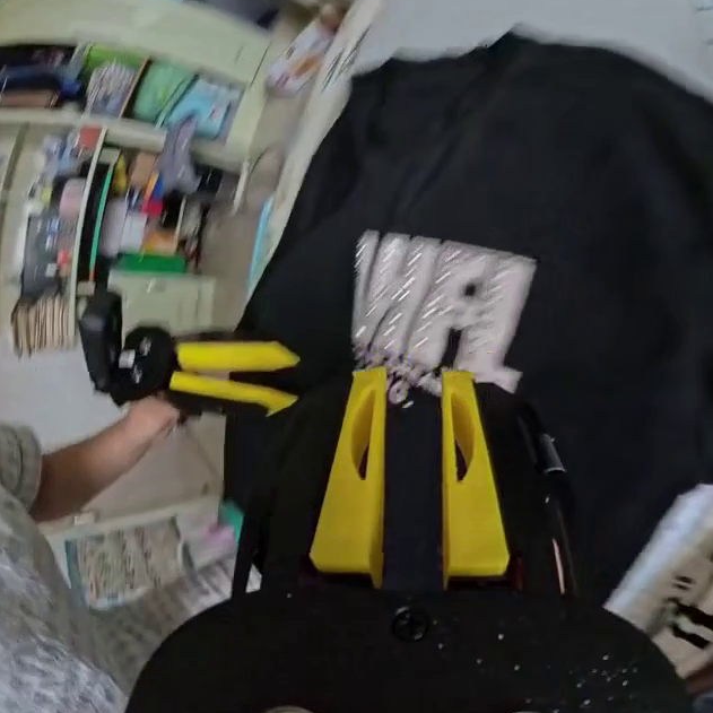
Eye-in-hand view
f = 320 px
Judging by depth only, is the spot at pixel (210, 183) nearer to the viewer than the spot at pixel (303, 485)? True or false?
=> false
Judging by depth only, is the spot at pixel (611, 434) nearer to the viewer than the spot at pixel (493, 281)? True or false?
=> true
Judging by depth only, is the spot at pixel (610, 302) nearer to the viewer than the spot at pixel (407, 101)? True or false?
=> true
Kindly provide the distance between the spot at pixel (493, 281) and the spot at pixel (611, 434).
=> 0.143 m
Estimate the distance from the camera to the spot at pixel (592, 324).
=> 0.174 m
